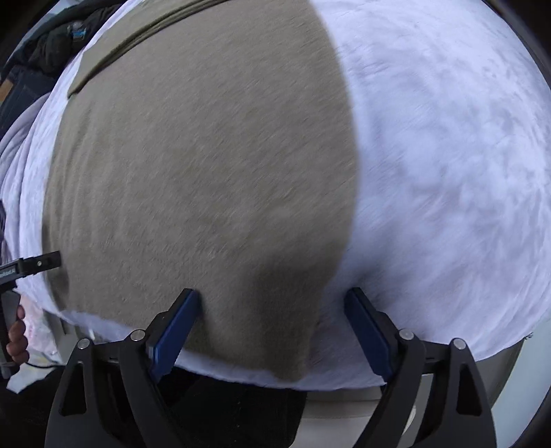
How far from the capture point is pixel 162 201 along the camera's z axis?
12.5 cm

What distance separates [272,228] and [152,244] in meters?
0.08

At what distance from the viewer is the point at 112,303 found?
137 mm

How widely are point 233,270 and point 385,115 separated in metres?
0.13

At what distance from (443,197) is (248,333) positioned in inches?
5.62

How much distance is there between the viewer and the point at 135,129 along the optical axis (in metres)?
0.13

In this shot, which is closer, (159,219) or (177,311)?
(177,311)

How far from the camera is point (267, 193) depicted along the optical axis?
0.11 meters

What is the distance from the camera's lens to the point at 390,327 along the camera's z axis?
0.07 m

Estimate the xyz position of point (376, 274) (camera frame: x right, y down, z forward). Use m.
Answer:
(0.059, 0.022, 0.105)

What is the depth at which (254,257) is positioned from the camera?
0.12 meters

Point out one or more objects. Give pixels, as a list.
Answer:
- blanket [447, 138]

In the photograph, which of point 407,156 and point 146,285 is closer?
point 407,156

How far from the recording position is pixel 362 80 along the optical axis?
10.0 centimetres

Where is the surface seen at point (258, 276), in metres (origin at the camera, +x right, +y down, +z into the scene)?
(-0.007, 0.022, 0.114)

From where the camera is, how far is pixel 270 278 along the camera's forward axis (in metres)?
0.11

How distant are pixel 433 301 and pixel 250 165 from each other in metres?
0.14
